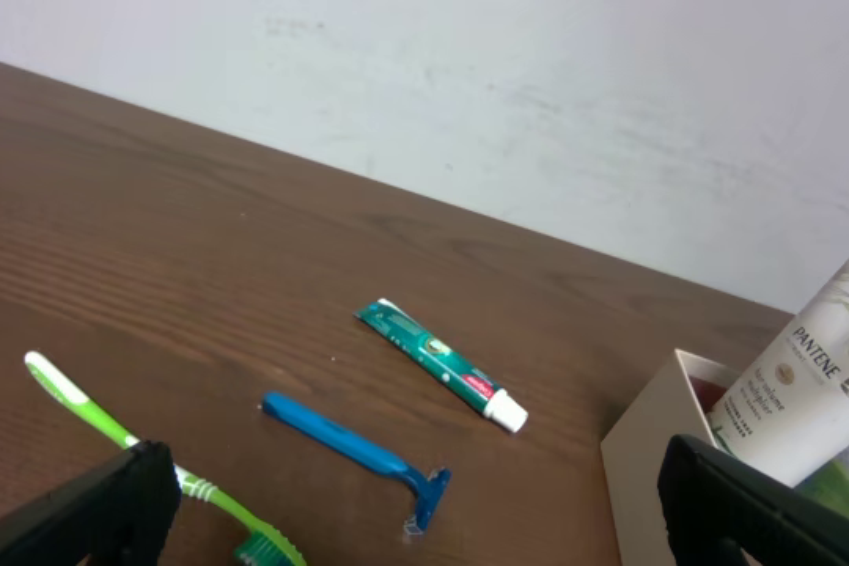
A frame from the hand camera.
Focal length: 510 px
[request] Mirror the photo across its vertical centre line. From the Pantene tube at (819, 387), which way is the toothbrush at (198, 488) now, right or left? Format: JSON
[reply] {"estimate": "right"}
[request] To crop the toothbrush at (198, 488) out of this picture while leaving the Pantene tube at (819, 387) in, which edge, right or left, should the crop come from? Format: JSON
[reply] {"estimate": "left"}
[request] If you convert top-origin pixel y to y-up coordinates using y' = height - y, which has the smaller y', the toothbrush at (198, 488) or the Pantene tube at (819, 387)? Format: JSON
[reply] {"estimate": "the toothbrush"}
